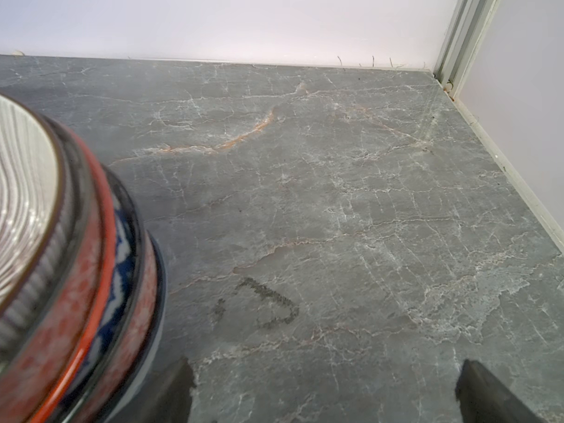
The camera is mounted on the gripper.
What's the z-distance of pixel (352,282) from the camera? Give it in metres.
0.204 m.
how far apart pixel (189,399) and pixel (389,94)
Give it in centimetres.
Close to 34.9 cm.
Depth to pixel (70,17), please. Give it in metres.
Approximately 0.389 m.
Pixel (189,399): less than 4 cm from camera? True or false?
False.
